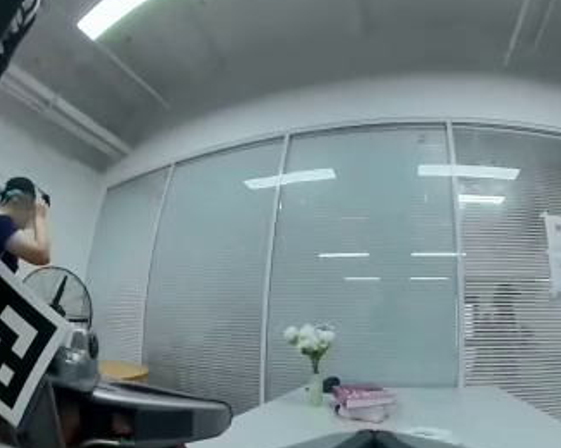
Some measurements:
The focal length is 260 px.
Input: Which sits closer to the camera, point 506,441 or point 344,109, in this frame?
Output: point 506,441
Input: Checking: how far is point 442,295 from my camera right now?
Output: 3.6 feet
Input: How much further away from here is point 285,205 than point 278,357?
Output: 1.3 feet
Input: Estimate the distance that separates point 278,357 and point 209,216.
Output: 3.8 feet
Input: hey which is further back, point 354,376 or point 209,216
Output: point 209,216
